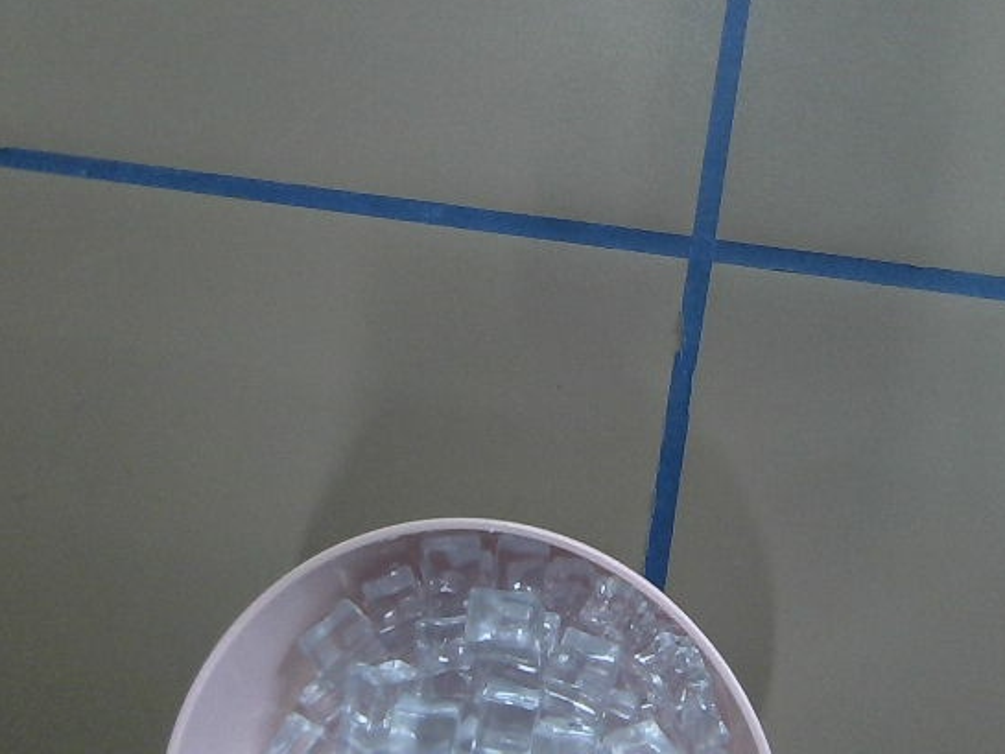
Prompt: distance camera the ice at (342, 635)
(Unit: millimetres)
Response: around 323 millimetres

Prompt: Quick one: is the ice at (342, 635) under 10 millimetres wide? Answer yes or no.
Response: no

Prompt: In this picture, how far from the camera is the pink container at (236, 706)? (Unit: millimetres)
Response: around 301 millimetres

